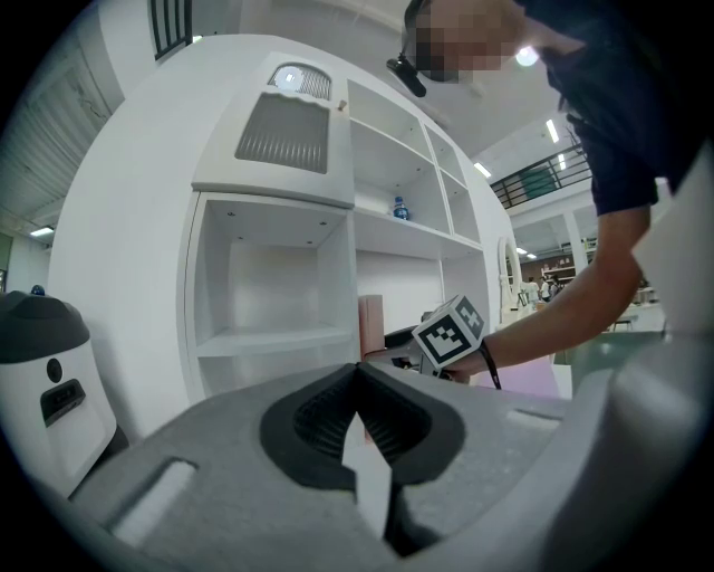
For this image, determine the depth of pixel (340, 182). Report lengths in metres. 0.313 metres
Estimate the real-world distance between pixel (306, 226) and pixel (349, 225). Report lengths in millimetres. 104 millimetres
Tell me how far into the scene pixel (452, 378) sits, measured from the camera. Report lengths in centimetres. 21.2 centimetres
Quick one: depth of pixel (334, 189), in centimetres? 30.3 centimetres
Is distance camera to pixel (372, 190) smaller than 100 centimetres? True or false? true
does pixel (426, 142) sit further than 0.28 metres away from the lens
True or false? true
